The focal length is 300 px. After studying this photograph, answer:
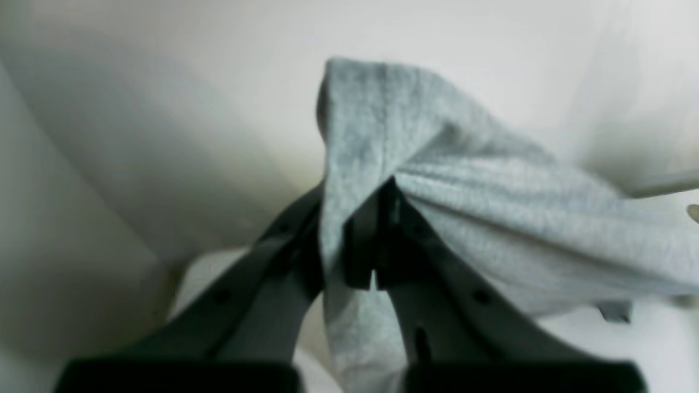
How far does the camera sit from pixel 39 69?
42.5 cm

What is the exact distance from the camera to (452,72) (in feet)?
1.45

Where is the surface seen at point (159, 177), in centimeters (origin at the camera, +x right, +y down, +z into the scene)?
(-36.7, -4.3, 55.3)

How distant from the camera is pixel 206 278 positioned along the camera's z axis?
0.62 meters

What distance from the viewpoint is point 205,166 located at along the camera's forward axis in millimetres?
541

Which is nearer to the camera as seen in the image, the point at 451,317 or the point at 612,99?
the point at 451,317

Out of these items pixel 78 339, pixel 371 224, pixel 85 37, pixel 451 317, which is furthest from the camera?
pixel 78 339

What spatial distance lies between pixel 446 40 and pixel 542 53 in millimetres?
146

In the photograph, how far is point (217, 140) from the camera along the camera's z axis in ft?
1.66

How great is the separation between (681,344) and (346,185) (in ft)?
2.01

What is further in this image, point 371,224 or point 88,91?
point 88,91

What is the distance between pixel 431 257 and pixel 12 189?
69.0cm

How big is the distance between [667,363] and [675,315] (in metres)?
0.09

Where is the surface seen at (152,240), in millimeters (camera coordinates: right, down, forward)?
(-457, 91, 666)

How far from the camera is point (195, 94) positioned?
1.492ft

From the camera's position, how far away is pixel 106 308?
2.006ft

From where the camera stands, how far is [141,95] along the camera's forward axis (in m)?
0.45
